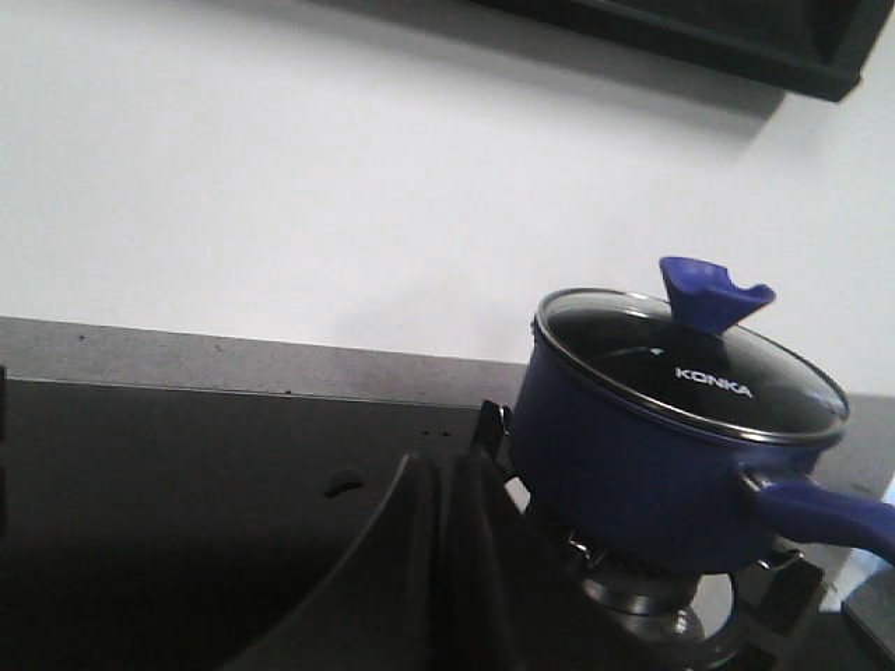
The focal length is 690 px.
the pot at (673, 432) vs the blue knob at (709, 304) closer to fingers: the pot
